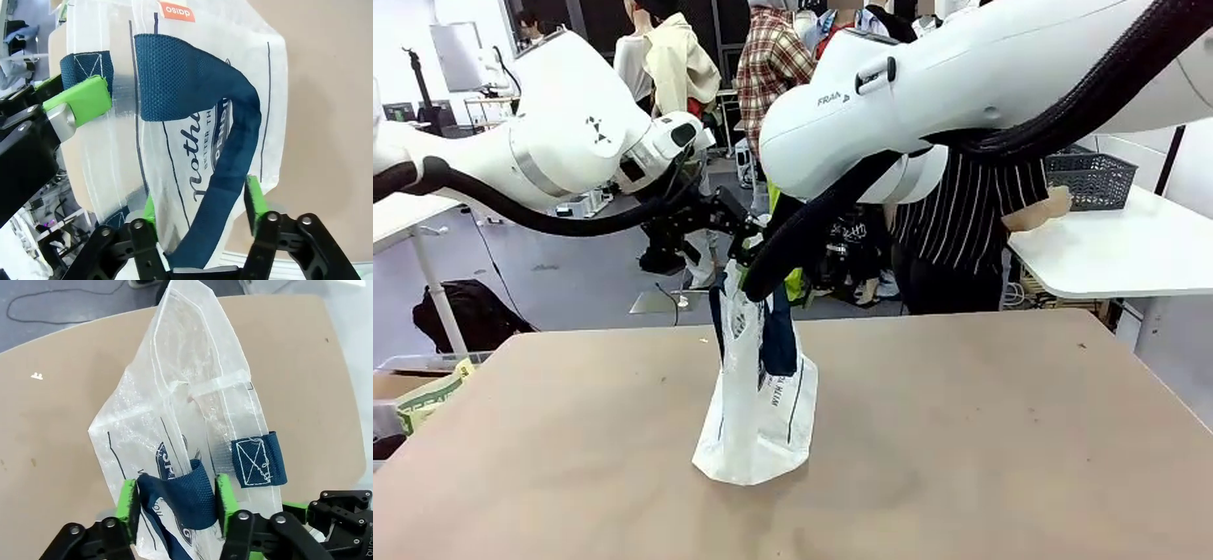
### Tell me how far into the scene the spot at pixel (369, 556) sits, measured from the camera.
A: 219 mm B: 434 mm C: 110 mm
C

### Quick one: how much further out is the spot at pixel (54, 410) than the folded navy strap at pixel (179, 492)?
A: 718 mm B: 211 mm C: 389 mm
B

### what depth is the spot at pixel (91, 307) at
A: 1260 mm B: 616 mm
A

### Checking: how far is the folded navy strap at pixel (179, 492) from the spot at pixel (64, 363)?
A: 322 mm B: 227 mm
A

